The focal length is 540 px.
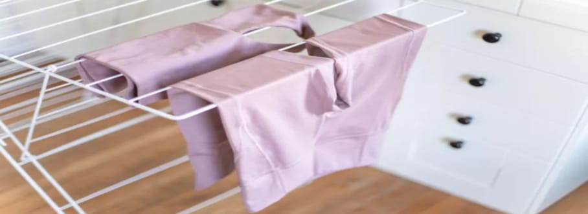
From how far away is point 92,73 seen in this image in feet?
3.08

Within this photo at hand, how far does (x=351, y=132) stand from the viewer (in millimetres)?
1110

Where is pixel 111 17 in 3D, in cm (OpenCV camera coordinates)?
(-70, -34, 210)

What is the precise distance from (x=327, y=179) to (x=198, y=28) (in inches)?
37.7

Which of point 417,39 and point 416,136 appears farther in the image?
point 416,136

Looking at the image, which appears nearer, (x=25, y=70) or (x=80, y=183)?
(x=80, y=183)

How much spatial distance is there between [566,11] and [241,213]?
107cm

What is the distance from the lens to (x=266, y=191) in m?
0.98

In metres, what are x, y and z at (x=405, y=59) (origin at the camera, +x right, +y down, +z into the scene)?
(0.22, -0.09, 1.08)

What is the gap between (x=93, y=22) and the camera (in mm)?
2107

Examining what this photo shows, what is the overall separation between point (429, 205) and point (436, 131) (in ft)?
0.86

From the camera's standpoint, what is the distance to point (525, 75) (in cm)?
142

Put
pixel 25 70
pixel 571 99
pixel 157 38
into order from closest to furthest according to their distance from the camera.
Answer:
pixel 157 38 → pixel 571 99 → pixel 25 70

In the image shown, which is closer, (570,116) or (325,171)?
(325,171)

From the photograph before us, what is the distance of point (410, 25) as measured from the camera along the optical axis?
1.06m

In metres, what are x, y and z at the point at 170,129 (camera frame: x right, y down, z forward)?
(-0.47, 0.09, 2.07)

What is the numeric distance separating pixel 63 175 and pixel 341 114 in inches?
46.8

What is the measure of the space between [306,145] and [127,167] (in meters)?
1.07

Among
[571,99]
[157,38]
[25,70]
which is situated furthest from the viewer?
[25,70]

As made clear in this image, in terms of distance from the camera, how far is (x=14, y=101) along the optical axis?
2.16 m

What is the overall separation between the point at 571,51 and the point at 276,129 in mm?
831

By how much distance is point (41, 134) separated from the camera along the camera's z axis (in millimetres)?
1993

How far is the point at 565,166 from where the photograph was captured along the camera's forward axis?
1584mm
